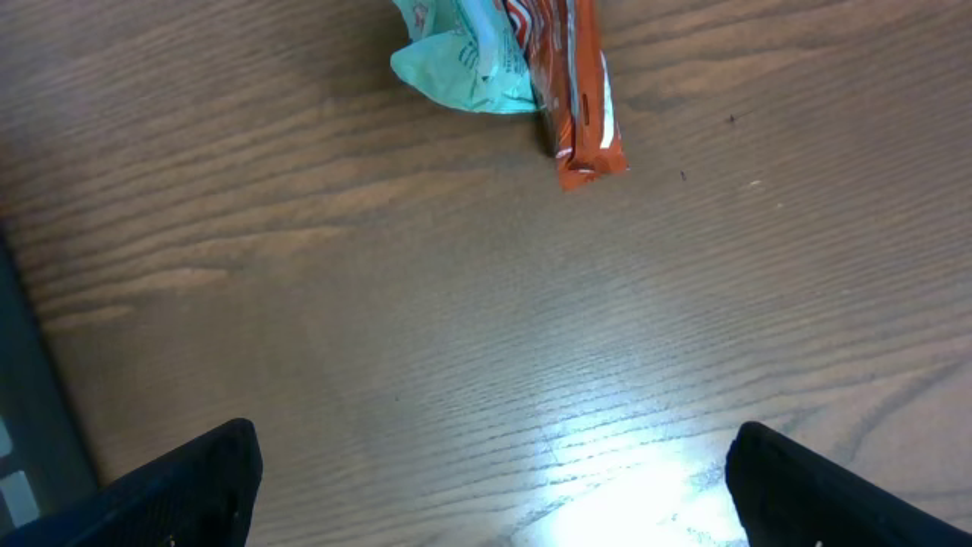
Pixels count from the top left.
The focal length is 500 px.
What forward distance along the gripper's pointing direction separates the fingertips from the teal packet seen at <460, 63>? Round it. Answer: ~17 centimetres
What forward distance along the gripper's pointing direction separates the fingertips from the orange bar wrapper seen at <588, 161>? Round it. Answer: ~17 centimetres
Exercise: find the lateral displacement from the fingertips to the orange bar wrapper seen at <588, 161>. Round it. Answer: right: 5 centimetres
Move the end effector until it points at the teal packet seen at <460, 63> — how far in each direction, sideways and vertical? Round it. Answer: left: 1 centimetre, up: 6 centimetres
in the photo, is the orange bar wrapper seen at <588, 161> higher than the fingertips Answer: yes
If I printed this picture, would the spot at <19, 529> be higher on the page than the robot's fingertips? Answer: no
